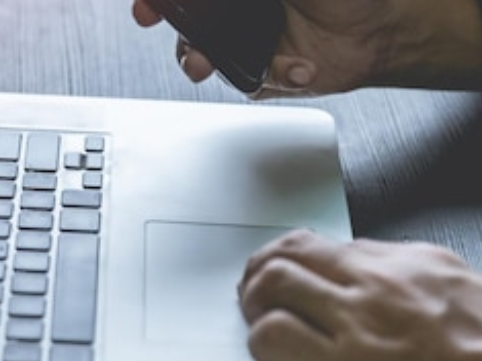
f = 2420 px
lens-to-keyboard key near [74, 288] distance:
1.7 m.
